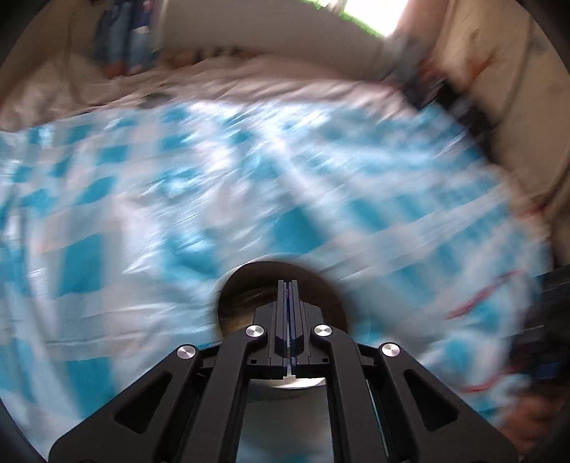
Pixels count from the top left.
Question: Does the camera see the spot at pixel (429, 336) from a shorter distance than the spot at pixel (336, 109)? Write 1 for yes and 0 for no.
Answer: 1

Question: Compute the depth of the spot at pixel (310, 145) in camera coordinates.
Answer: Looks like 35.5 centimeters.

Question: closer one? the spot at pixel (176, 342) / the spot at pixel (422, 280)
Answer: The spot at pixel (176, 342) is the nearer one.

Question: Which is farther out, the spot at pixel (257, 98) or the spot at pixel (278, 400)?
Answer: The spot at pixel (257, 98) is further away.

Question: Find the real distance, not the image one, between the spot at pixel (429, 336) and the spot at pixel (176, 342).
Answer: Somewhere around 22.5 centimeters.

